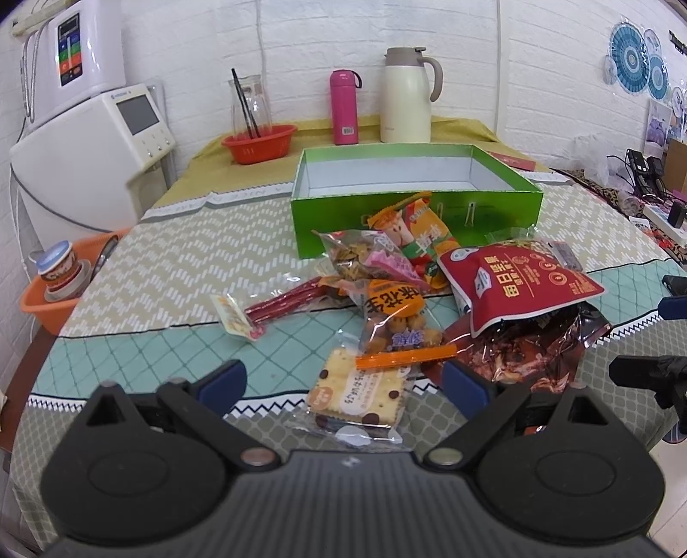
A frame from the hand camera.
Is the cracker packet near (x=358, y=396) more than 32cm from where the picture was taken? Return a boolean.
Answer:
false
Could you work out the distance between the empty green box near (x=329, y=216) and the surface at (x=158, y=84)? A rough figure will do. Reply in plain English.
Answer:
The distance of the empty green box near (x=329, y=216) from the surface at (x=158, y=84) is about 76cm.
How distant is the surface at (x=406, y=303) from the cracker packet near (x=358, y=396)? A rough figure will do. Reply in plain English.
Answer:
distance from the cracker packet near (x=358, y=396) to the surface at (x=406, y=303) is roughly 7cm
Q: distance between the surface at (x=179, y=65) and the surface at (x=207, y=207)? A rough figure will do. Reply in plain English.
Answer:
The direct distance between the surface at (x=179, y=65) and the surface at (x=207, y=207) works out to 54cm.
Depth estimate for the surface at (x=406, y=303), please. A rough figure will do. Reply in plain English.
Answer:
The distance from the camera to the surface at (x=406, y=303) comes out to 21cm.
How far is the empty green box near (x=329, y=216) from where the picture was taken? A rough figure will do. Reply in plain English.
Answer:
The camera sees the empty green box near (x=329, y=216) at a depth of 31cm.
